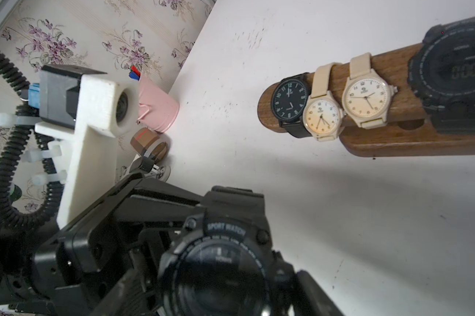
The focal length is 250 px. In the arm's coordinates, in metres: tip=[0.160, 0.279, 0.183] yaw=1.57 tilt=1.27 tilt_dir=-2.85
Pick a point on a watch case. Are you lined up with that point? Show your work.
Watch case: at (220, 286)
Spot straight below the gripper: (214, 284)
Offset right in the image ≈ 0.005 m
Offset up in the image ≈ -0.002 m
Image right, in the arm's axes = (cos(yaw), sin(yaw)) = (cos(1.57), sin(1.57)) = (0.001, 1.000)
Image up, in the arm's axes = (-sin(yaw), cos(yaw)) = (-1.000, 0.001)
Move = offset right * image right + offset up * image up = 0.005 * (0.001, 1.000) + (-0.002) * (-1.000, 0.001) = (0.002, 0.005) m
New position = tip + move = (0.160, 0.279) + (0.002, 0.005) = (0.162, 0.284) m
Length of the move = sqrt(0.002^2 + 0.005^2) = 0.005 m
Lined up (within 0.02 m)? 0.005 < 0.02, so yes
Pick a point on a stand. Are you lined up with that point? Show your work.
Stand: at (391, 62)
Spot straight below the gripper: (214, 284)
Offset right in the image ≈ 0.097 m
Offset up in the image ≈ 0.145 m
Image right, in the arm's axes = (cos(yaw), sin(yaw)) = (cos(1.57), sin(1.57)) = (0.001, 1.000)
Image up, in the arm's axes = (-sin(yaw), cos(yaw)) = (-1.000, 0.001)
Move = offset right * image right + offset up * image up = 0.097 * (0.001, 1.000) + 0.145 * (-1.000, 0.001) = (-0.145, 0.097) m
New position = tip + move = (0.160, 0.279) + (-0.145, 0.097) = (0.015, 0.376) m
Length of the move = sqrt((-0.145)^2 + 0.097^2) = 0.174 m
Lined up (within 0.02 m)? 0.174 >= 0.02, so no
